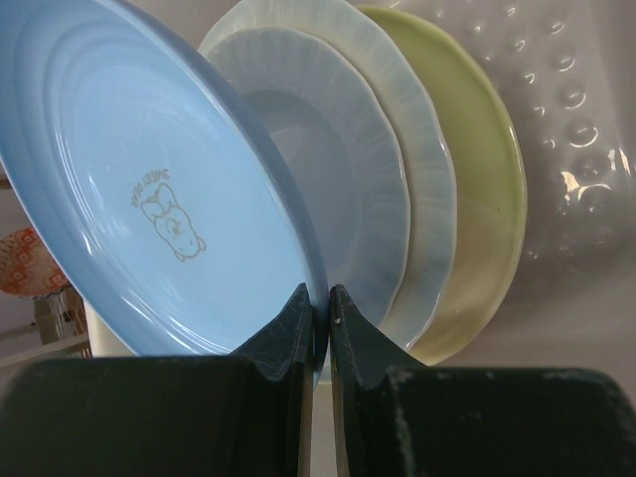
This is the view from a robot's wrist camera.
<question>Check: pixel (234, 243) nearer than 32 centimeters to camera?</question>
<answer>Yep.</answer>
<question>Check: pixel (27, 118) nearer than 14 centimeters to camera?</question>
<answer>Nope.</answer>
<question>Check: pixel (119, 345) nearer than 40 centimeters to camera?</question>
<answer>Yep.</answer>
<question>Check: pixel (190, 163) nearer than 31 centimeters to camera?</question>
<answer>Yep.</answer>
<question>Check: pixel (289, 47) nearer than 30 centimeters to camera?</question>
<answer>Yep.</answer>
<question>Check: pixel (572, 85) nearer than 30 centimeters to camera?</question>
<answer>Yep.</answer>
